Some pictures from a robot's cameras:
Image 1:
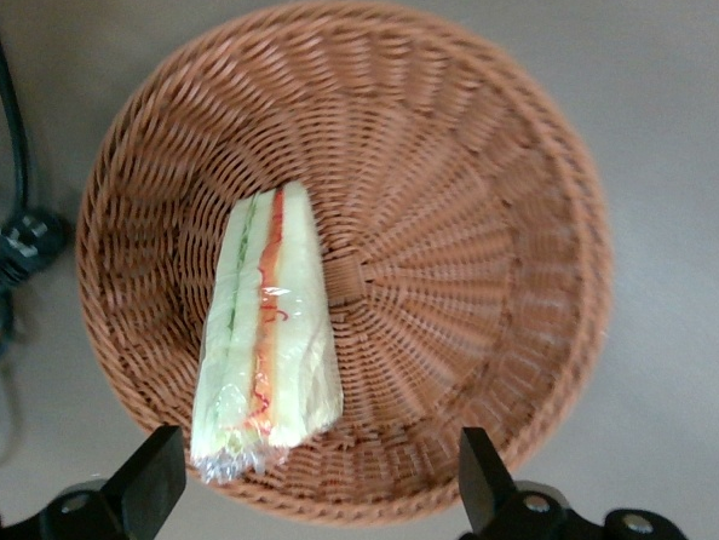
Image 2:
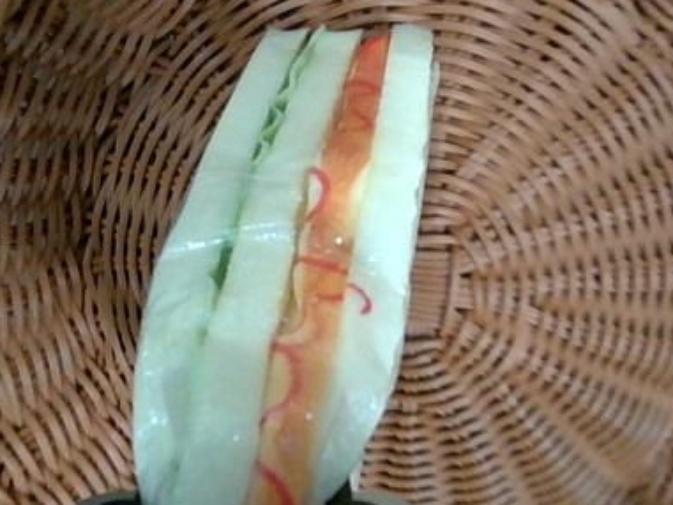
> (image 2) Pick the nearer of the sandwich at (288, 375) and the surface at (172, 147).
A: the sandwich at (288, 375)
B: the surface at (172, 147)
A: the sandwich at (288, 375)
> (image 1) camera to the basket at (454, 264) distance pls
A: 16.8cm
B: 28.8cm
B: 28.8cm
